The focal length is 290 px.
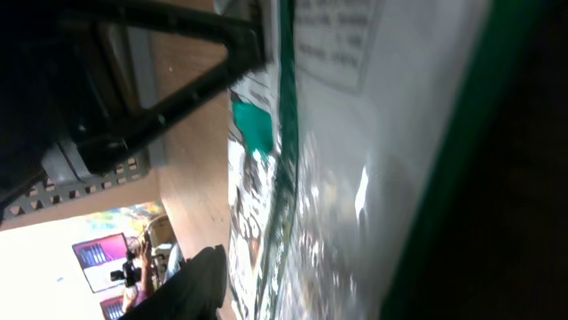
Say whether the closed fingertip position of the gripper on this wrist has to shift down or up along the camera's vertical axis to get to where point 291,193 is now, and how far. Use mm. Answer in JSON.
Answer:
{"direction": "up", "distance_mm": 20}

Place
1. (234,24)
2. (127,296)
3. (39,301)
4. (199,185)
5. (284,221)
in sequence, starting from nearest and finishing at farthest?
(234,24), (284,221), (199,185), (127,296), (39,301)

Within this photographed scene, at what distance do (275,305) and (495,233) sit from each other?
0.466 ft

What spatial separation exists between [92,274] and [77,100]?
2562 millimetres

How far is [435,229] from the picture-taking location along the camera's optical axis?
69mm

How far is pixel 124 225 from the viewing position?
2392 millimetres

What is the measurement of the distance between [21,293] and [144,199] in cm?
198.9

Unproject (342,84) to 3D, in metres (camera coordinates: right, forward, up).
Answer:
(0.018, 0.087, 0.023)

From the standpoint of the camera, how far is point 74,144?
9.6 cm

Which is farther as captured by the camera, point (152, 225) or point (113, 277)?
point (152, 225)

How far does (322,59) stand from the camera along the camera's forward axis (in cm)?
9.2

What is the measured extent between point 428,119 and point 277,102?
6.8 cm

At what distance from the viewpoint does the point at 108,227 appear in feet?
7.64

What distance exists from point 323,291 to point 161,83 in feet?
1.17

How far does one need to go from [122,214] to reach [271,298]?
268.2 centimetres

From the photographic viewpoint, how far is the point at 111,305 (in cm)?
209.6

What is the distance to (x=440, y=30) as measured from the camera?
0.06m

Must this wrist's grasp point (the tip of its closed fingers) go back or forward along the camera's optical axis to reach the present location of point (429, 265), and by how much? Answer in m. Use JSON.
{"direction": "back", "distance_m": 0.022}

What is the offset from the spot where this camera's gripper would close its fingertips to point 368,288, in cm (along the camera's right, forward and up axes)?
(2.3, -2.0, 0.1)

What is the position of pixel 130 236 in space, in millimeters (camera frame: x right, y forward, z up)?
(-1212, 2304, -626)

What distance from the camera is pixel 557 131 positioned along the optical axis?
0.05 metres

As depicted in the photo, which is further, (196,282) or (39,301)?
(39,301)

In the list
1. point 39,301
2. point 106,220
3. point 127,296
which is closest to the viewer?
point 127,296

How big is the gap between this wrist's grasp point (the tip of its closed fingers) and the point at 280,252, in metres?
0.06

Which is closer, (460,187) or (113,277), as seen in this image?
(460,187)

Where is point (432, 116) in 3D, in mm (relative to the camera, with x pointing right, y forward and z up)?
(34, 64, 9)

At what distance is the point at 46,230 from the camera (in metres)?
2.12
